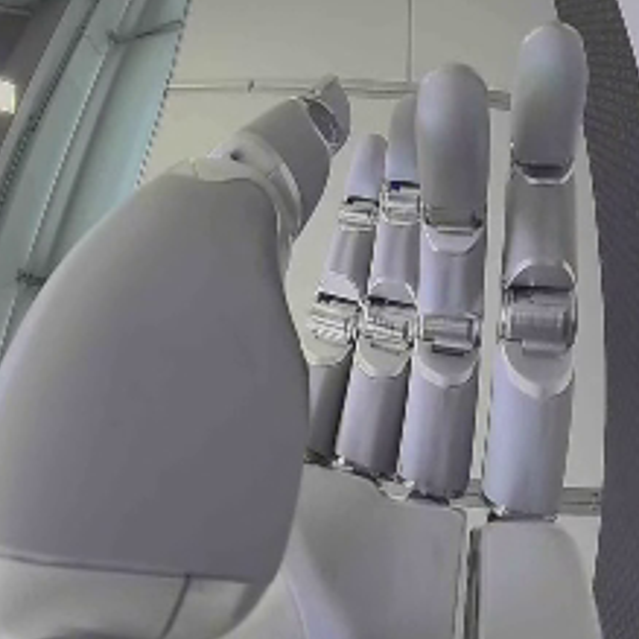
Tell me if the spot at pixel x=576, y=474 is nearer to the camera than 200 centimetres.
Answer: Yes.
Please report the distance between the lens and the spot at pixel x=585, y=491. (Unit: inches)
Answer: Somewhere near 35.9 inches.
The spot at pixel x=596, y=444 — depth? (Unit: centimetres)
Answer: That's 91.7 centimetres.
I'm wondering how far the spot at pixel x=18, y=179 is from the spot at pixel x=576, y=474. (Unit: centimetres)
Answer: About 226.7 centimetres apart.
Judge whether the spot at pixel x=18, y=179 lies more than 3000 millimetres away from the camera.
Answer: No.
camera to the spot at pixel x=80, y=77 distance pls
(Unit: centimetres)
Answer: Roughly 156.8 centimetres from the viewpoint.
